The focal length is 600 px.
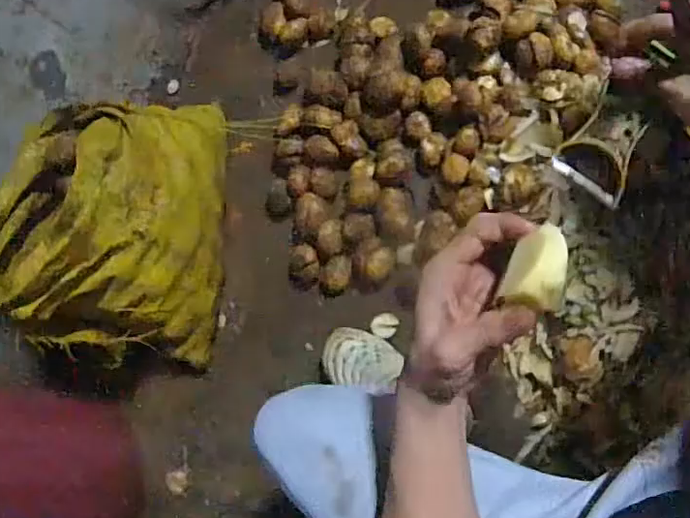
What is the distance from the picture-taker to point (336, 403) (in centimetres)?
52.8

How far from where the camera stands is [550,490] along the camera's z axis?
1.715 ft

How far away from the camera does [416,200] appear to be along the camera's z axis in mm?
1063

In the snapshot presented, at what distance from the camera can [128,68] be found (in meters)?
1.36

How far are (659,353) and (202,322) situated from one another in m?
0.82

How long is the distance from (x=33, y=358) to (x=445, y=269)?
0.93 metres

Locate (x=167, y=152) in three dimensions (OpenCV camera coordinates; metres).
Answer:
(-0.331, -0.182, 1.046)

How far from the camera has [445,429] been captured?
1.331ft

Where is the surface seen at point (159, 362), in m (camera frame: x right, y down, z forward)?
(-0.383, 0.212, 1.158)

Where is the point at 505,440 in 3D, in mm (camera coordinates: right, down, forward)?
(256, 310, 944)

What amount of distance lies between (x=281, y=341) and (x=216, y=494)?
0.39 metres

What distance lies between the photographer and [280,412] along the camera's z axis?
52.9 centimetres

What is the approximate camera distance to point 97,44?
50.46 inches

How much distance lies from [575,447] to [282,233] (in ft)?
2.21

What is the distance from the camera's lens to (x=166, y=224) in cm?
100.6

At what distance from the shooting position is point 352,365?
986mm
